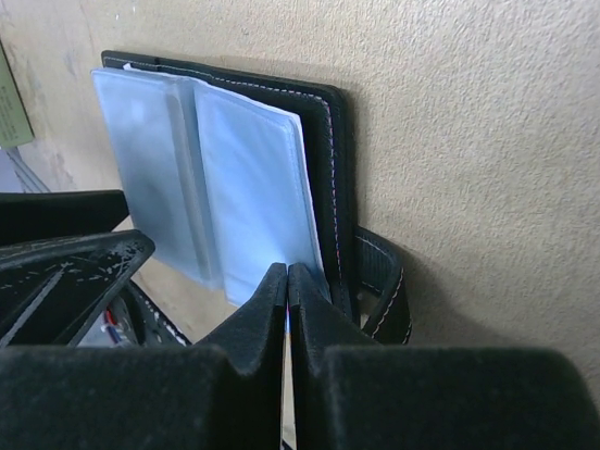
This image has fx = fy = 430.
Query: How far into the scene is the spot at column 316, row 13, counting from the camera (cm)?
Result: It's roughly 10.6 cm from the lens.
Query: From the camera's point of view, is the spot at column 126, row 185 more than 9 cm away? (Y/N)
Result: Y
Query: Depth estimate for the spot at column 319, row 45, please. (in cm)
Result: It's roughly 10.9 cm from the lens.
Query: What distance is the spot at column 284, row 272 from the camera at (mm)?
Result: Maybe 132 mm.
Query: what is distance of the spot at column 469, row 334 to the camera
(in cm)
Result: Looks like 11.1 cm.
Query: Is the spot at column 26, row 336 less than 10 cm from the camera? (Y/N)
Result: N
